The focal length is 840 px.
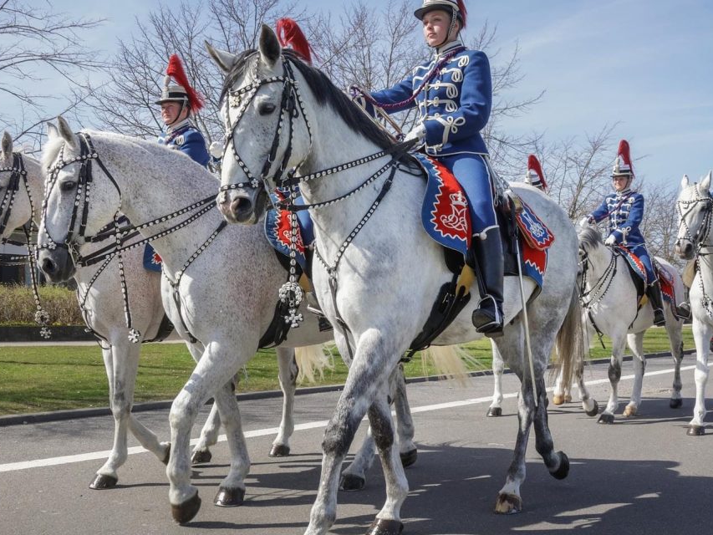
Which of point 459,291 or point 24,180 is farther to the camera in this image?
point 24,180

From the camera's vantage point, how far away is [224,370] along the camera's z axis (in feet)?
17.6

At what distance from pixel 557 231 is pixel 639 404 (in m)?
5.40

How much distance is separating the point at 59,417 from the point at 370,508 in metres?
5.50

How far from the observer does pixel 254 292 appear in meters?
5.73

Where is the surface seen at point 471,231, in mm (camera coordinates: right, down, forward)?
(692, -218, 4993)

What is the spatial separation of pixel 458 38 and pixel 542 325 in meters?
2.22

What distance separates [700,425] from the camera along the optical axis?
887cm

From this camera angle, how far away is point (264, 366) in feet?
54.4

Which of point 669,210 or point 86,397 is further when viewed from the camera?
point 669,210

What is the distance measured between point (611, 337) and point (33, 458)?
24.3ft

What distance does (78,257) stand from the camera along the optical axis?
19.9 ft

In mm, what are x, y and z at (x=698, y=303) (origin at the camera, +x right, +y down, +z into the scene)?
(4154, 441, 10065)

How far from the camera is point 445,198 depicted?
16.0 ft

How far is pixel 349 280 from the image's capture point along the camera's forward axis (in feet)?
14.8

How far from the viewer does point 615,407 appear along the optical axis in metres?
10.2

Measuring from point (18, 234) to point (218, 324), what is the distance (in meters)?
20.8

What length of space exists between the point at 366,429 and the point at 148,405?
370 cm

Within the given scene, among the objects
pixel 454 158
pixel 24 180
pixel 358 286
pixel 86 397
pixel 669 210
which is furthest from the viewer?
pixel 669 210

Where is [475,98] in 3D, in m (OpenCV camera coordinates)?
(0.76, -1.08, 5.34)

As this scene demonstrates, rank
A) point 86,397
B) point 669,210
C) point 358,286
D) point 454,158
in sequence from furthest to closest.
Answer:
1. point 669,210
2. point 86,397
3. point 454,158
4. point 358,286

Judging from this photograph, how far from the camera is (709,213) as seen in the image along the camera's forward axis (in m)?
9.78

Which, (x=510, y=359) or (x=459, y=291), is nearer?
(x=459, y=291)
